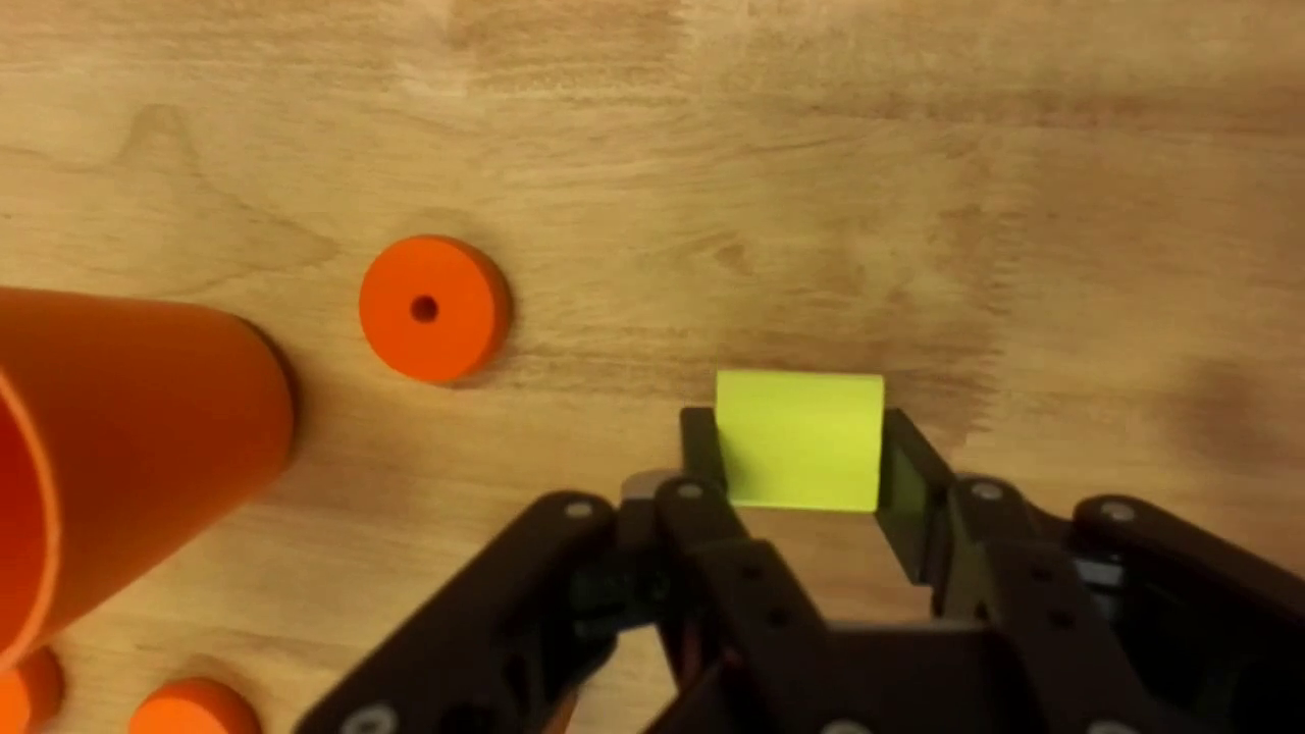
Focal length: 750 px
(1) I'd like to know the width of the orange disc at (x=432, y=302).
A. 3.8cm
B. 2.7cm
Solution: A.
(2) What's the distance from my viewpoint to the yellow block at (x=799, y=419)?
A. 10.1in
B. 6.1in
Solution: B.
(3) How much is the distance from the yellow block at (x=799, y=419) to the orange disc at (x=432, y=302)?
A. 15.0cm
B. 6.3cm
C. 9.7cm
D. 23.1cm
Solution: C.
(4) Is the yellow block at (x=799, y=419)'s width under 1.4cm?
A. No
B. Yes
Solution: A.
